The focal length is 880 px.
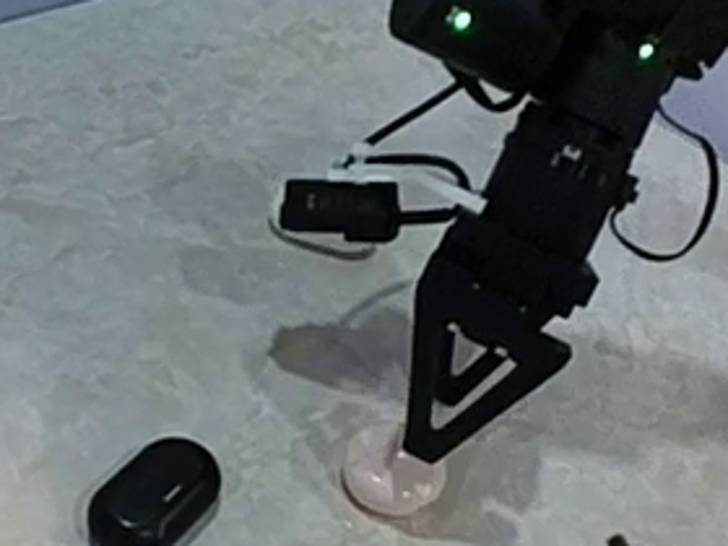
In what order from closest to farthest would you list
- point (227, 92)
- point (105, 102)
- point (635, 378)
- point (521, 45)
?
point (521, 45) → point (635, 378) → point (105, 102) → point (227, 92)

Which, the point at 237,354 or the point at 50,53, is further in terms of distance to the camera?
the point at 50,53

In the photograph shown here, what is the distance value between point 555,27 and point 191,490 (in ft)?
0.793

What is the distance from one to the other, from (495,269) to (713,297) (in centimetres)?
33.2

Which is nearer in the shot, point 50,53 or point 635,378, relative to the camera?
point 635,378

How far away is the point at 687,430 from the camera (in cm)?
50.5

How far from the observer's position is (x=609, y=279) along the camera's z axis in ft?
1.966

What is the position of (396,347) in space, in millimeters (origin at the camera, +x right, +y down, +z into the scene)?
(18, 41, 496)

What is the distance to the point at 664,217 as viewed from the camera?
0.682m

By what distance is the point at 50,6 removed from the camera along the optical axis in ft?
2.354

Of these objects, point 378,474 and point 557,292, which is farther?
point 378,474

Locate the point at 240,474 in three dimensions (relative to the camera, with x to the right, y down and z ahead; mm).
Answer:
(-55, 94, 404)

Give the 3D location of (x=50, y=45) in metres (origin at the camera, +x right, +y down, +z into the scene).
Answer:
(-0.242, -0.175, 0.640)

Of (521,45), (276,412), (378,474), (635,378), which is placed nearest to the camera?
(521,45)

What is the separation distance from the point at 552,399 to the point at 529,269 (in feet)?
0.548

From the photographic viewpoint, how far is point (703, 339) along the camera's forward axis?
57.4 cm

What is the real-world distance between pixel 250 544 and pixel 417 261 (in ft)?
0.778

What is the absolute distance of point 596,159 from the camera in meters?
0.362

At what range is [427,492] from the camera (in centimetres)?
41.3

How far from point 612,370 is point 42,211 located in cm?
35.5

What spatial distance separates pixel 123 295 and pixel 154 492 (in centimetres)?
14.5

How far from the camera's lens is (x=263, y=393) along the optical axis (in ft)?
1.454

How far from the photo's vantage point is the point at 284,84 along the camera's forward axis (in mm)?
683
